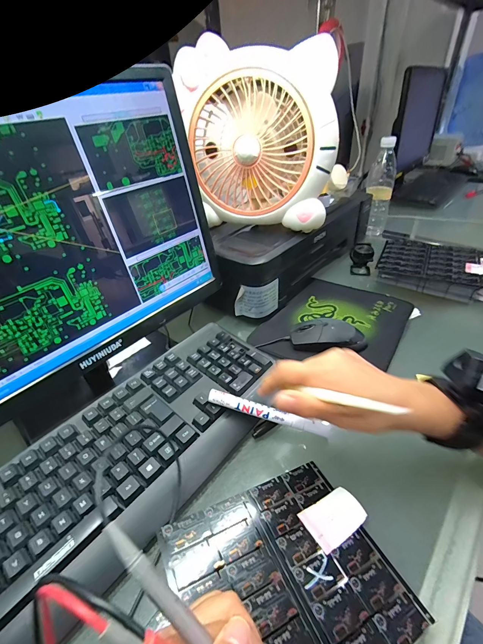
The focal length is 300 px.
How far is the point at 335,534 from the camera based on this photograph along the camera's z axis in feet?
0.86

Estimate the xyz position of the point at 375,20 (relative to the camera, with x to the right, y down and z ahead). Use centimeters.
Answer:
(58.5, -131.6, 130.7)

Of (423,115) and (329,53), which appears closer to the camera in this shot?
(329,53)

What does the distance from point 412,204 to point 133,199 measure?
0.98 metres

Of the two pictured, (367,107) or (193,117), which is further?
(367,107)

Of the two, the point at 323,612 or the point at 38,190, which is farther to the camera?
the point at 38,190

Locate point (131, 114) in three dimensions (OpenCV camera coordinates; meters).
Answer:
(-0.127, -0.240, 0.346)

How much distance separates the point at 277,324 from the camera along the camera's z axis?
1.743 ft

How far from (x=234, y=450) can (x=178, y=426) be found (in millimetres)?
71

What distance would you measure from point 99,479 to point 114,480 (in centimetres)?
1.5

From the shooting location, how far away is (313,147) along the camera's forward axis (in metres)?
0.44

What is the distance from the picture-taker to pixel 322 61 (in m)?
0.40

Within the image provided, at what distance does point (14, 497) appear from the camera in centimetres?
27.8

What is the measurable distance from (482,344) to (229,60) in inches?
23.15

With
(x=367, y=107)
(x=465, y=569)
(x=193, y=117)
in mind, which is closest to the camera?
(x=465, y=569)

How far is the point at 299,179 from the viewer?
46.5cm

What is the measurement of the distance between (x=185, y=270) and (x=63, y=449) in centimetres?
26.9

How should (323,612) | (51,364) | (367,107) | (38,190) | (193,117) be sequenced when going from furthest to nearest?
1. (367,107)
2. (193,117)
3. (51,364)
4. (38,190)
5. (323,612)

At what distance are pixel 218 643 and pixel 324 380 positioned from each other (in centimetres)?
17.8

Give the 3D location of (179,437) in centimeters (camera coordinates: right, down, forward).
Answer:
(-6.7, 12.6, 32.6)

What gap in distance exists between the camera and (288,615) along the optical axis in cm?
21.4

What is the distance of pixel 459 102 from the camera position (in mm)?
1625

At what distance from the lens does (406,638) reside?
0.688 feet
